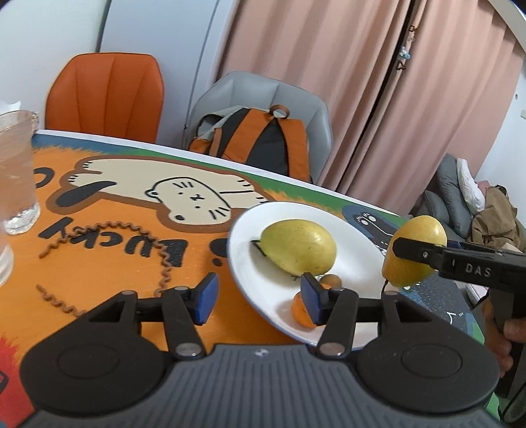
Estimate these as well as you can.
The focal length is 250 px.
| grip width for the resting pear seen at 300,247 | 80 millimeters |
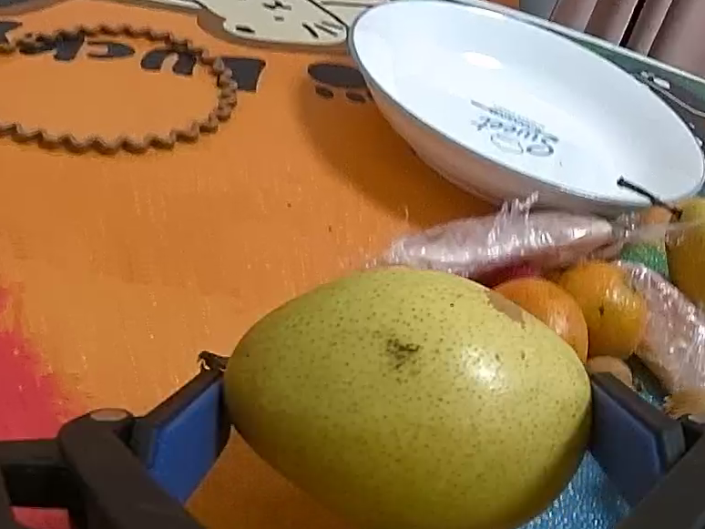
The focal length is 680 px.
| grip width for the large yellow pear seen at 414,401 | 68 millimeters |
